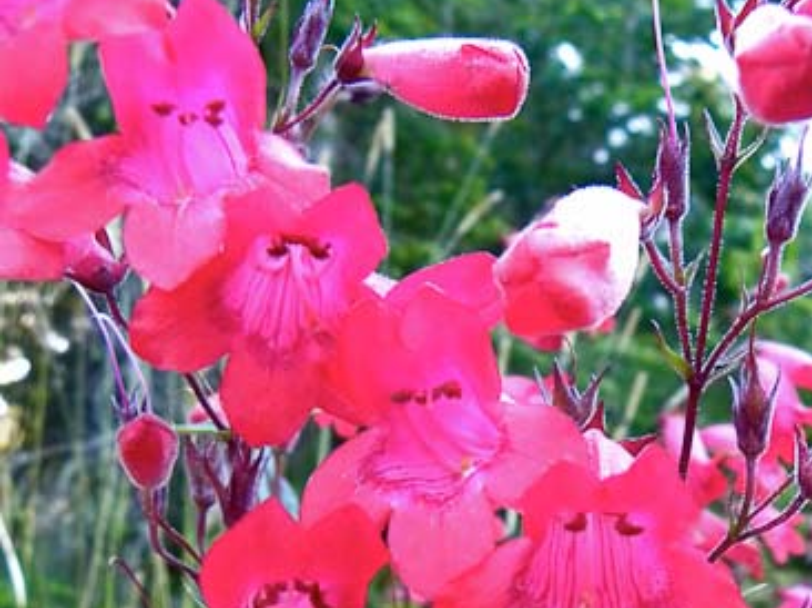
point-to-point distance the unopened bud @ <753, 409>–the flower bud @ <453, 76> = 1.7 in.
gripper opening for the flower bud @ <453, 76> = 0.3 in.
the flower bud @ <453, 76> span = 0.6 in.
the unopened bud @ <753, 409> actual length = 0.4 in.
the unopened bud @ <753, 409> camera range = 7.9 in.
